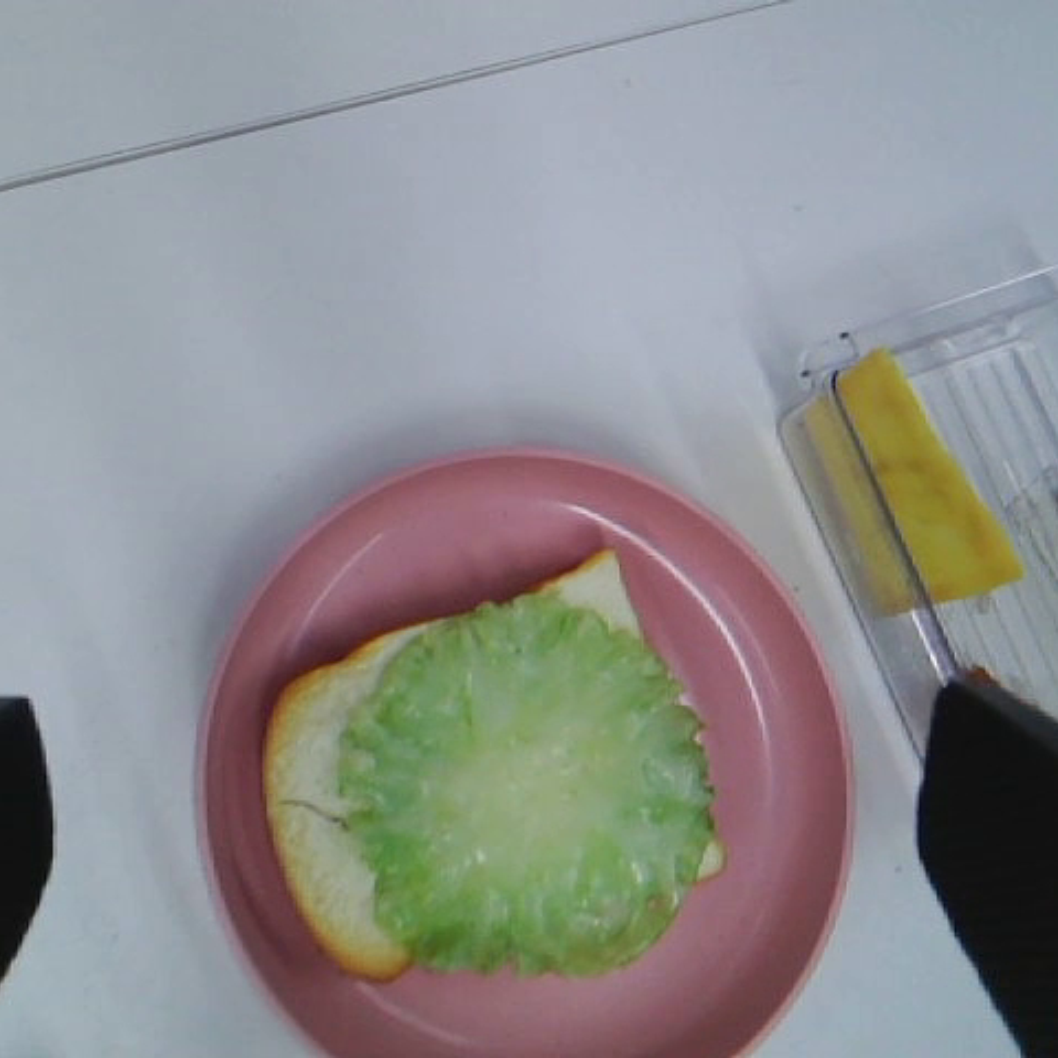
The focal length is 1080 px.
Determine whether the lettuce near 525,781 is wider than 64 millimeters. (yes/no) Yes.
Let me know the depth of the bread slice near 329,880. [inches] 12.8 inches from the camera.
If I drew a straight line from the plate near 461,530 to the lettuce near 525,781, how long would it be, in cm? ~8.6 centimeters
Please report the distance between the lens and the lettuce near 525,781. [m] It's roughly 0.340 meters from the lens.
